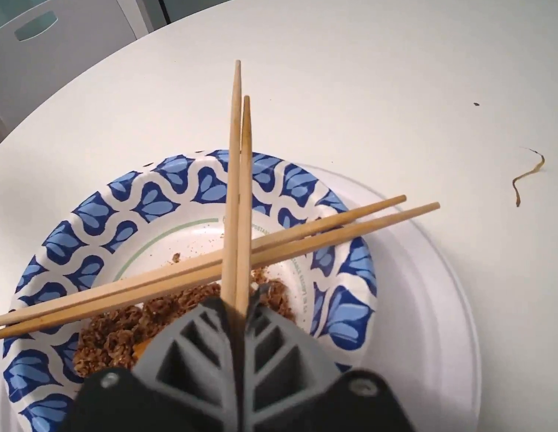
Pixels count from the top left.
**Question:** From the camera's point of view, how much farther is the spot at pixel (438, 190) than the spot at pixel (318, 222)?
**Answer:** 3.4 inches

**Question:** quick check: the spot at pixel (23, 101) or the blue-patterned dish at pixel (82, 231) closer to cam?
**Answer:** The blue-patterned dish at pixel (82, 231)

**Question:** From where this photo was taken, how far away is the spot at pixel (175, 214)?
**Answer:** 9.1 inches

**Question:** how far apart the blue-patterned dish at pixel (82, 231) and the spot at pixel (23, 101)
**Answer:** 33.9 inches

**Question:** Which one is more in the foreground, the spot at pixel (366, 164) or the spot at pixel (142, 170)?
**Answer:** The spot at pixel (142, 170)

